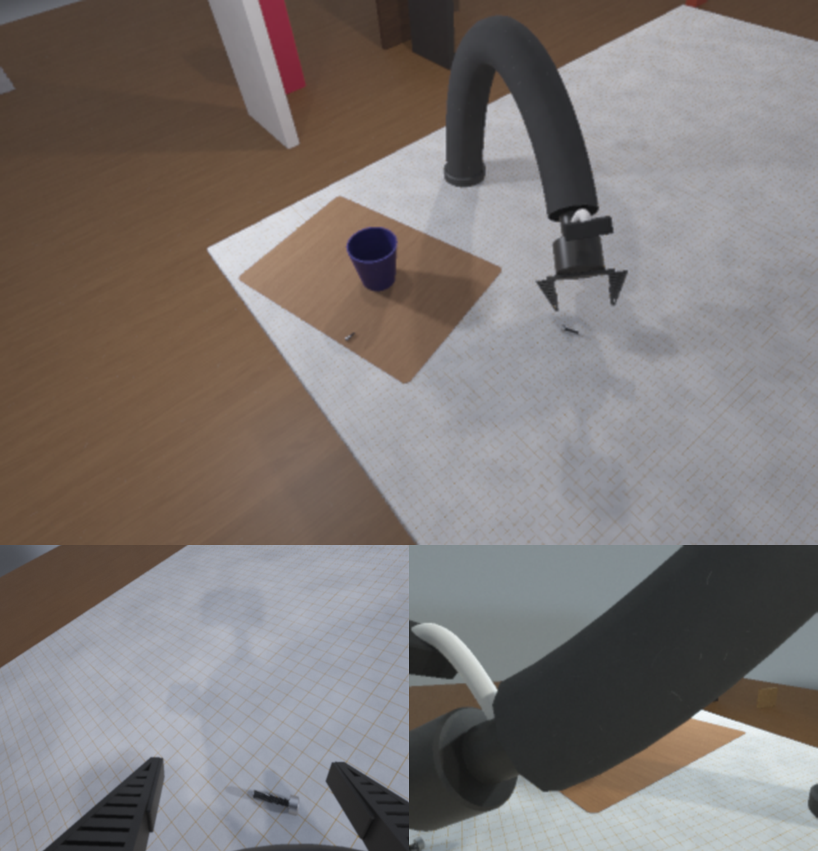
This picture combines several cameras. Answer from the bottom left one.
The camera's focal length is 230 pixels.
Check whether the distance from the camera to the surface at (113, 566) is below 1000 millimeters. Yes or no? no
Check whether the distance from the camera to the surface at (19, 653) is below 3000 millimeters. Yes or no? yes
Check whether the distance from the camera to the bolt at (278, 801) is below 300 millimeters. Yes or no? yes
Check whether the distance from the camera to the surface at (10, 612) is below 1000 millimeters. Yes or no? no
Check whether the distance from the camera to the surface at (286, 775) is below 90 millimeters. Yes or no? no
Check whether the distance from the camera to the surface at (113, 597) is below 300 millimeters. Yes or no? no
